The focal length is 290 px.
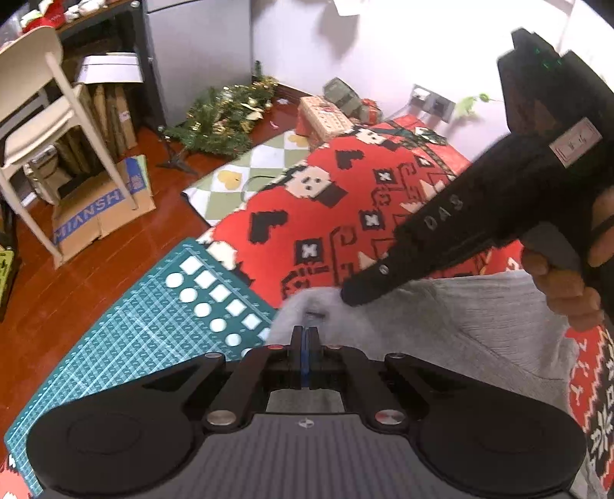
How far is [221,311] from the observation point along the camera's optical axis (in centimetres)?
20.5

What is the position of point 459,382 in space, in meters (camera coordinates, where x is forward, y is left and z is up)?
(0.072, -0.046, -0.034)

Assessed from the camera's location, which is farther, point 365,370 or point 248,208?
point 248,208

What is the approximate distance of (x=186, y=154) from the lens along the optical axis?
1.038 metres

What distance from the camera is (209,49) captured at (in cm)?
94.9

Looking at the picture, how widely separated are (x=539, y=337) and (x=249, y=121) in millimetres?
1254

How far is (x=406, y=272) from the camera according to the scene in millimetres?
142

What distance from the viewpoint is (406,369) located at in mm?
85

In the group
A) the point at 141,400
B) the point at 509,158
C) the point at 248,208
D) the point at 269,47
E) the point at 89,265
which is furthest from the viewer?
the point at 269,47

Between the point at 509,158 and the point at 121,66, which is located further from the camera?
the point at 121,66

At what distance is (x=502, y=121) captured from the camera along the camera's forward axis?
2.315ft

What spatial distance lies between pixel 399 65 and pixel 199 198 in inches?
35.29

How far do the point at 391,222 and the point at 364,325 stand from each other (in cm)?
11.6

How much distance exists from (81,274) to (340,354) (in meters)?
1.032

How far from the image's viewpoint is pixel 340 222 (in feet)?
0.836

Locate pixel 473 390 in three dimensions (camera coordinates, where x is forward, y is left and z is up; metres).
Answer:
(0.066, -0.047, -0.034)

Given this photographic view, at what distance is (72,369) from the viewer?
166 mm

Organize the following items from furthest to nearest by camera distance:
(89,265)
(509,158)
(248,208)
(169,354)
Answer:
(89,265) → (248,208) → (169,354) → (509,158)

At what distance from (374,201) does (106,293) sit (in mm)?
853

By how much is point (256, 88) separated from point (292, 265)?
1286 mm

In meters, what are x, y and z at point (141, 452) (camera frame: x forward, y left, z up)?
(0.042, 0.034, -0.038)

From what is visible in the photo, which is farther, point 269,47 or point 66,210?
point 269,47

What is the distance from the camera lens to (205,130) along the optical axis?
100.0cm
